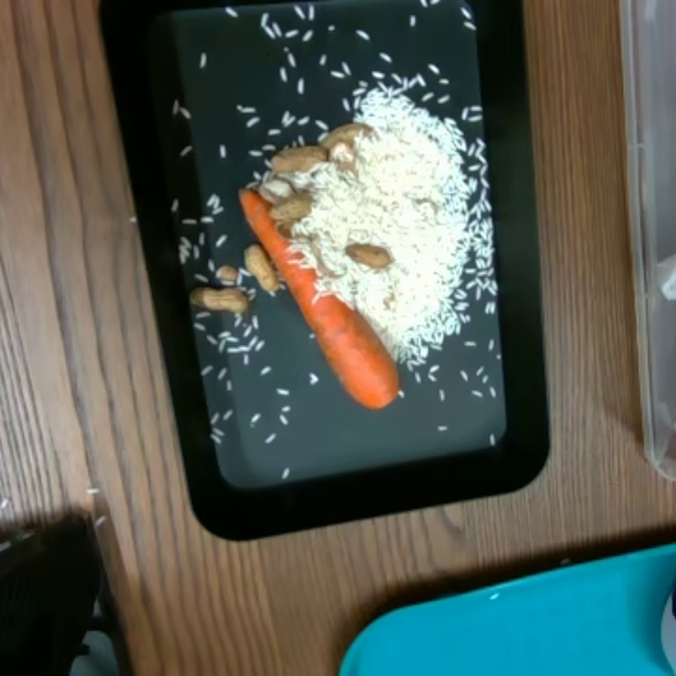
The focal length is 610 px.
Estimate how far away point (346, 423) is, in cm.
34.0
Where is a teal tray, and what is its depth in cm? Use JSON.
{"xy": [568, 620], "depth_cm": 39.0}
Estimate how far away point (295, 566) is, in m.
0.352
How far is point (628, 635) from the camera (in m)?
0.401
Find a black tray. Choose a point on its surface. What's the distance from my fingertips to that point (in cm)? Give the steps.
Where the fingertips would meet: pixel (382, 555), depth: about 9.5 cm
Black tray: pixel (455, 447), depth: about 35.6 cm
Ahead = object depth - fingertip depth = 35.6 - 9.5 = 26.1 cm
Right of the fingertips: about 4.0 cm
Down from the fingertips: about 2.9 cm
Straight-line distance = sqrt(ahead^2 + right^2 + down^2) = sqrt(26.1^2 + 4.0^2 + 2.9^2) = 26.6 cm
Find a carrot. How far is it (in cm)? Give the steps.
Location: (359, 359)
Edges: (246, 190), (388, 402)
Size in pixels = sqrt((388 - 246)^2 + (402 - 190)^2) = 255 px
Physical size: about 12.8 cm
Distance = focal length * physical size / size in pixels = 610 * 12.8 / 255 = 30.6 cm
